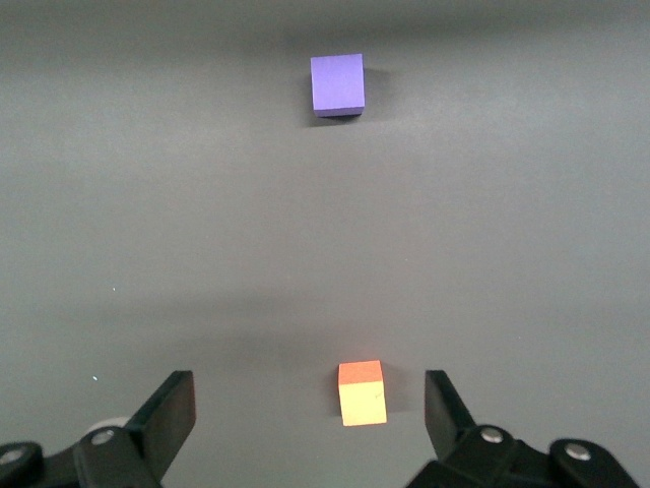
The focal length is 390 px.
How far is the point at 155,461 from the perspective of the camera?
123mm

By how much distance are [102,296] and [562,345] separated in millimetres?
682

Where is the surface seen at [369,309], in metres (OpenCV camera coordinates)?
(0.060, 0.093, 0.570)

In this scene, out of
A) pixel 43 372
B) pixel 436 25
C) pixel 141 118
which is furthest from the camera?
pixel 43 372

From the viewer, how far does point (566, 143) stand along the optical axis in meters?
0.518

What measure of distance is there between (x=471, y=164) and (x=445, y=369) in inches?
11.76

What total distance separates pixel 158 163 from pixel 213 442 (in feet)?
1.434

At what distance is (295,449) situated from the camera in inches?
24.23

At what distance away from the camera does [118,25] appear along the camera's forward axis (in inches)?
20.27

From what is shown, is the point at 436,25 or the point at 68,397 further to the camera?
the point at 68,397

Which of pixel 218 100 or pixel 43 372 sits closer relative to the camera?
pixel 218 100

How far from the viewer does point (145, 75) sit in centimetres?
52.5

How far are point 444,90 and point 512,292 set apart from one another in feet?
0.963

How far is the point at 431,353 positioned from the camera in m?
0.577

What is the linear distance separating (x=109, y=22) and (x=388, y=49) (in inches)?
14.57

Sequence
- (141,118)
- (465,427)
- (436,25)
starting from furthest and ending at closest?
(141,118) → (436,25) → (465,427)

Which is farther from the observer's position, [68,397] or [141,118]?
[68,397]

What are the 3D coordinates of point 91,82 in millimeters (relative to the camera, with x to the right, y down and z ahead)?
(-320, -221, 529)

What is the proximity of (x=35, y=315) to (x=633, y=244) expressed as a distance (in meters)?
0.877

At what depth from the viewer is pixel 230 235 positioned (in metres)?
0.559

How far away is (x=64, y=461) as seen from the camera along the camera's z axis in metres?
0.104

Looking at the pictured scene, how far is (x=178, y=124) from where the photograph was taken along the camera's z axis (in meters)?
0.534

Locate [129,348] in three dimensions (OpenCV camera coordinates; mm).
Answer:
(-303, 157, 596)
